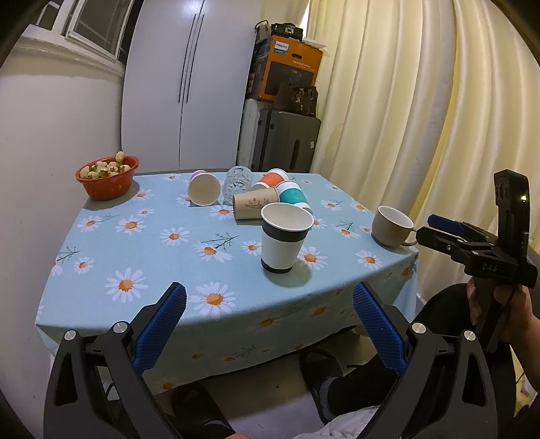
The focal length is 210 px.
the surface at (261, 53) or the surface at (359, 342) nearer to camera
The surface at (359, 342)
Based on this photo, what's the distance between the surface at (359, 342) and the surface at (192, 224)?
70.9 centimetres
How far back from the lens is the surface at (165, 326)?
8.1 centimetres
